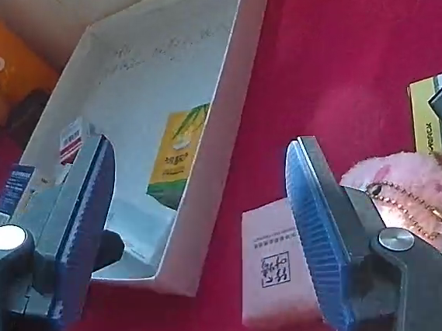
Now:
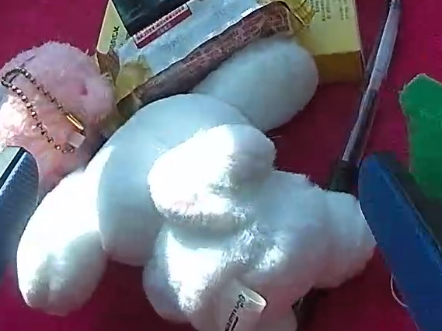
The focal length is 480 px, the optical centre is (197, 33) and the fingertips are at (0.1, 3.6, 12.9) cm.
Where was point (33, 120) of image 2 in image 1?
[410, 221]
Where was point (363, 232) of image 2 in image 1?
out of view
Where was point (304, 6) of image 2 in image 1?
out of view
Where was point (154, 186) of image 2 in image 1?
out of view
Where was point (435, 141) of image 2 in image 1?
out of view
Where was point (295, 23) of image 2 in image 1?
out of view
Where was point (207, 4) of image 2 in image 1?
out of view
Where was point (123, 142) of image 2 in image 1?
out of view
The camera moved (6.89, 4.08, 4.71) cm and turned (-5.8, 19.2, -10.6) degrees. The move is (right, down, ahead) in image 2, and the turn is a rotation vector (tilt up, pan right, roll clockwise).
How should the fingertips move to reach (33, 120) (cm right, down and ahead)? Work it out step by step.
Match in image 1: (410, 221)
Lens distortion: too large to triangulate
Depth ~ 16.0 cm
Right of the camera ~ -5.8 cm
Down from the camera ~ 3.1 cm
From the fingertips = (right, down, depth) - fingertips = (-5.8, 3.1, 16.0) - (0.1, 3.6, 12.9) = (-5.9, -0.5, 3.1) cm
Between the fingers? no
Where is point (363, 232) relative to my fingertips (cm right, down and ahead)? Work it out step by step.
Match in image 1: out of view, so can't triangulate
Depth ~ 12.2 cm
Right of the camera ~ 4.7 cm
Down from the camera ~ 5.7 cm
From the fingertips = (right, down, depth) - fingertips = (4.7, 5.7, 12.2) - (0.1, 3.6, 12.9) = (4.6, 2.1, -0.7) cm
Between the fingers? maybe
